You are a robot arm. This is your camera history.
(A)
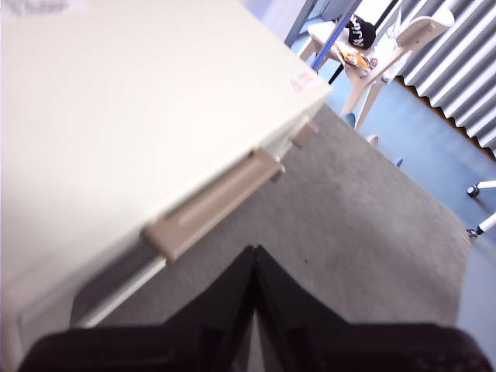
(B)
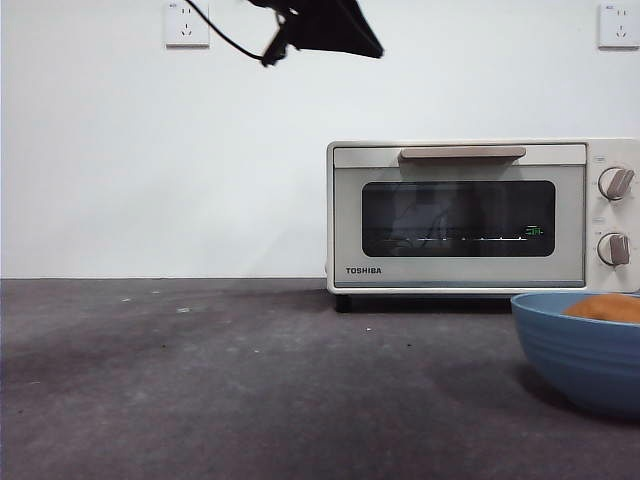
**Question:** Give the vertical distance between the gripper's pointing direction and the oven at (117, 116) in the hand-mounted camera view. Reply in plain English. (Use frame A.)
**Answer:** The TCP, moving up or down in the tool frame to center on the oven at (117, 116), needs to go 0.03 m up.

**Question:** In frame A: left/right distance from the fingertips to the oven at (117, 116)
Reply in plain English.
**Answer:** Laterally, the oven at (117, 116) lies away from the gripper tips by 0.09 m to the left.

